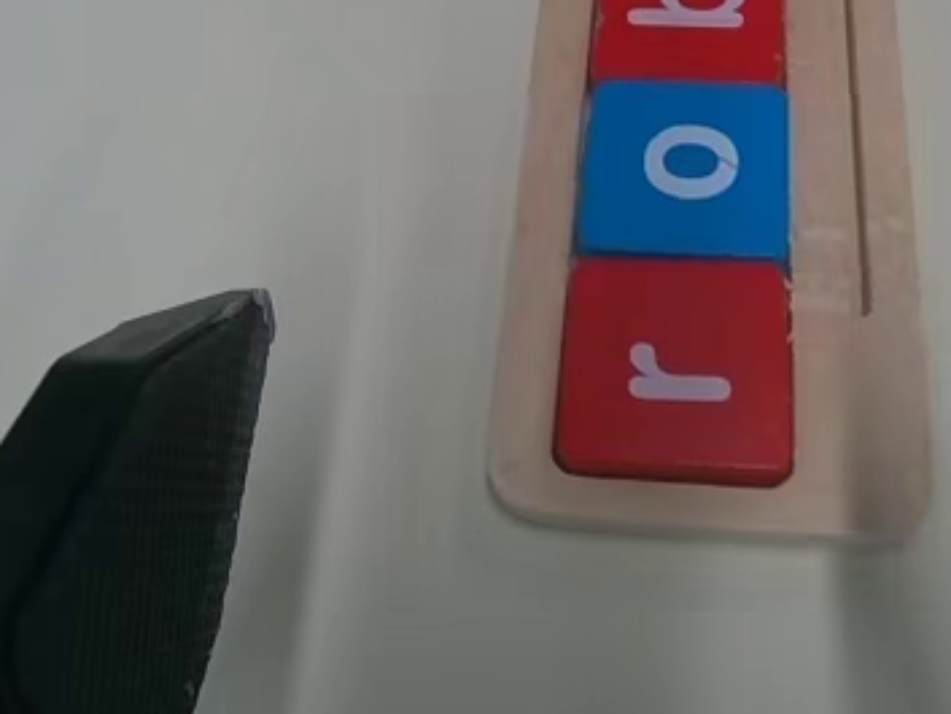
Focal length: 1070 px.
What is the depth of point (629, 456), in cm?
14.0
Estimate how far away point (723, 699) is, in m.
0.133
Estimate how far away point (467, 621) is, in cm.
14.0
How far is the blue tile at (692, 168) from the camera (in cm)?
16.2
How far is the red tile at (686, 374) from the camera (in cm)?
14.5
